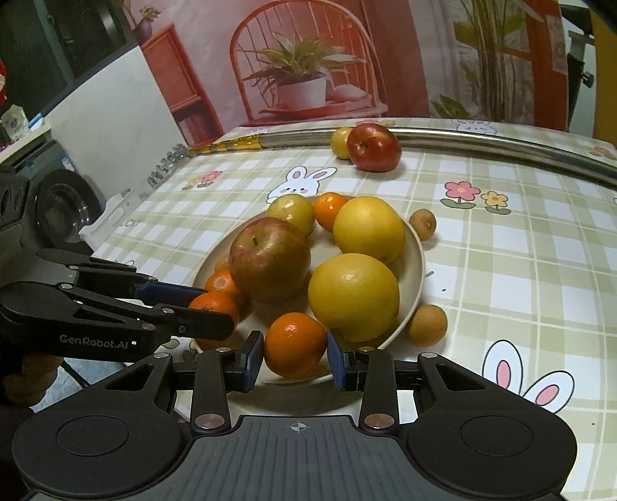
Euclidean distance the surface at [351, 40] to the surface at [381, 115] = 23 cm
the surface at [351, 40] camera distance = 54 cm
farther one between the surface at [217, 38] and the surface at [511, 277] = the surface at [217, 38]
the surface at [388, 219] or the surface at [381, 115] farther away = the surface at [381, 115]
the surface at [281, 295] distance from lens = 22 cm
